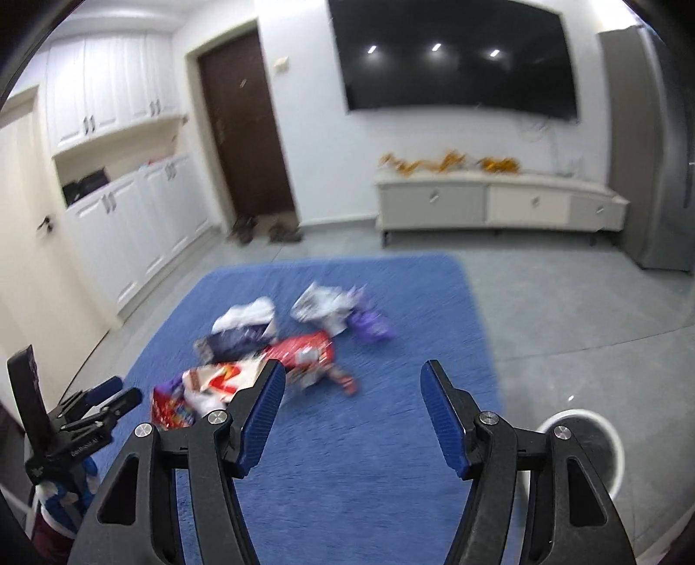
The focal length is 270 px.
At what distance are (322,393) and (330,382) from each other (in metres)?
0.019

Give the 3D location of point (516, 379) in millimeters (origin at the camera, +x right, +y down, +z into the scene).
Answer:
(543, 273, 739)

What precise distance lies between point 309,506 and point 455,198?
59.08 inches

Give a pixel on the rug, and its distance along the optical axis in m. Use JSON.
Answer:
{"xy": [391, 456], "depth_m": 0.231}

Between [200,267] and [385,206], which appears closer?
[385,206]

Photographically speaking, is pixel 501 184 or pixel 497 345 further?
pixel 501 184

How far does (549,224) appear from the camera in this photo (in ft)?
4.247

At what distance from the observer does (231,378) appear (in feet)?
1.019

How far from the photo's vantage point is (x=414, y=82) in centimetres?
114.3

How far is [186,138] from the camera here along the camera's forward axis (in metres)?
1.911

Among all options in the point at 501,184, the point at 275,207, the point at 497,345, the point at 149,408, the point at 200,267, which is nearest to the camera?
the point at 149,408

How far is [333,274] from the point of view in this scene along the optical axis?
521mm

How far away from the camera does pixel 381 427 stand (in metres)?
0.260

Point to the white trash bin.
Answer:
(608, 439)

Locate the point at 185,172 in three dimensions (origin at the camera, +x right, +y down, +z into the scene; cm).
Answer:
(-158.4, -117.0, 197.1)

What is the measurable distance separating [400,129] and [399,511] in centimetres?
173.2

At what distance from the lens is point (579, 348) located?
751 mm

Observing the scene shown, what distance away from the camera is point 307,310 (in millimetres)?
416

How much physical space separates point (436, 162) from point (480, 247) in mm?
588
